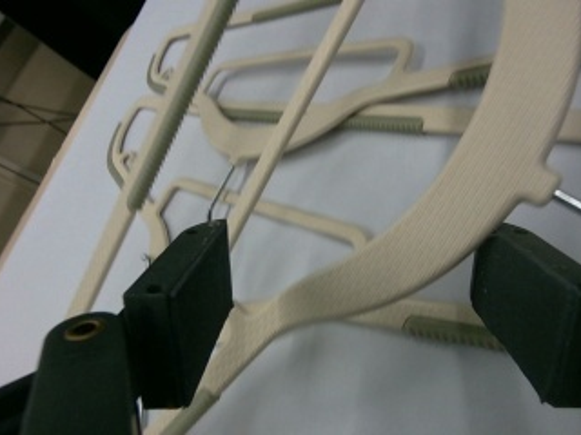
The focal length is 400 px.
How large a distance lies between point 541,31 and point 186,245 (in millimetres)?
94

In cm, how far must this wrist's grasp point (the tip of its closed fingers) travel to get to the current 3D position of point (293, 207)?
7.2

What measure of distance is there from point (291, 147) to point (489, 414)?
0.447ft

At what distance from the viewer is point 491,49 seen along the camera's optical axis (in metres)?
0.15

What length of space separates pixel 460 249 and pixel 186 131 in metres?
0.24

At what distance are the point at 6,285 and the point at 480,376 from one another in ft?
1.24

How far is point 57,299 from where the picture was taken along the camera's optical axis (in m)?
0.28

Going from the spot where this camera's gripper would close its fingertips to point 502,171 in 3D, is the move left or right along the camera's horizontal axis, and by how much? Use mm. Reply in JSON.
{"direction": "right", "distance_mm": 30}

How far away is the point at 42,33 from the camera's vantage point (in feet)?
3.94

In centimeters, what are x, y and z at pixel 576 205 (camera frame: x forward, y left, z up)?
(11.0, -8.5, 0.4)

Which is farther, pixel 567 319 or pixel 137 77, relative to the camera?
pixel 137 77

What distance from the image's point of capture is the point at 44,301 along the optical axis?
0.957ft

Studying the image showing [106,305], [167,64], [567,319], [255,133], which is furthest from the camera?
[167,64]

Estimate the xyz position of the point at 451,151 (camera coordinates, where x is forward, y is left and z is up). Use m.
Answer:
(0.145, -0.061, 0.025)

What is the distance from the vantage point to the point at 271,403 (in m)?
0.14

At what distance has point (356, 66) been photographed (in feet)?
0.66

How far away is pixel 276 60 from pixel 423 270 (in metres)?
0.19

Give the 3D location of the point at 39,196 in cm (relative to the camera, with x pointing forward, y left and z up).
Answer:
(45.8, 27.8, 2.3)

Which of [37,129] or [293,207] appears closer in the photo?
[293,207]

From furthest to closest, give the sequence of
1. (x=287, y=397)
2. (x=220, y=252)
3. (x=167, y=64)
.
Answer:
(x=167, y=64) → (x=287, y=397) → (x=220, y=252)

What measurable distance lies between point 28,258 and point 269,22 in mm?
276

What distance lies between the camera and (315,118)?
0.615 ft

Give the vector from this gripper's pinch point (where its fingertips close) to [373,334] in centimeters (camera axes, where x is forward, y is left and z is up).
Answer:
(1.9, -0.9, -3.2)

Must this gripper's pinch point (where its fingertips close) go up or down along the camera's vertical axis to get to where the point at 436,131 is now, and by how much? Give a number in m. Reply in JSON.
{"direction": "up", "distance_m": 0.041}

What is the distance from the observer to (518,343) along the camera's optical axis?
7.4cm

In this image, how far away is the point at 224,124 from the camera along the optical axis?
9.32 inches

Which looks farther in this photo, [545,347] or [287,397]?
[287,397]
